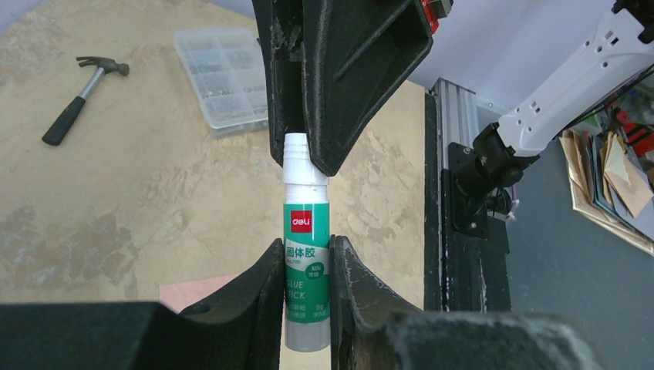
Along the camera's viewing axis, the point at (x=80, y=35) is 53.1 centimeters out.
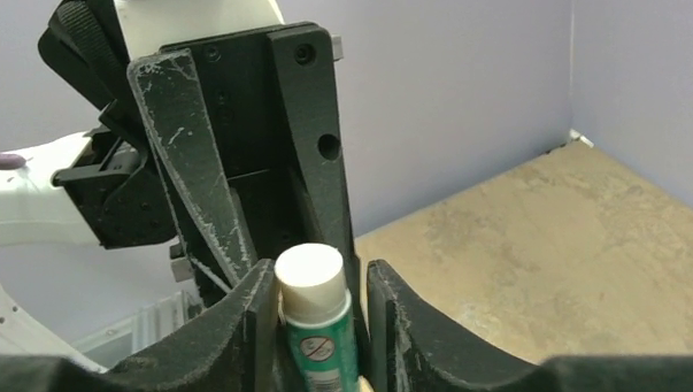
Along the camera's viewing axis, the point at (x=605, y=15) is 72.5 centimeters out.
